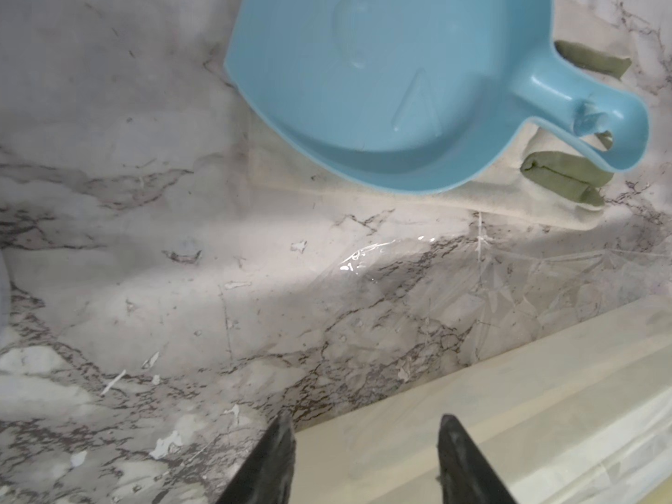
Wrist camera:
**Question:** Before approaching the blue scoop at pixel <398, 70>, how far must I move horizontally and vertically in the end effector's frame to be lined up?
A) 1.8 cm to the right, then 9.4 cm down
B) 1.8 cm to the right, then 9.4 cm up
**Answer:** B

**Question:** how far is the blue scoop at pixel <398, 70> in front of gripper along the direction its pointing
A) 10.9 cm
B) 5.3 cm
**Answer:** A

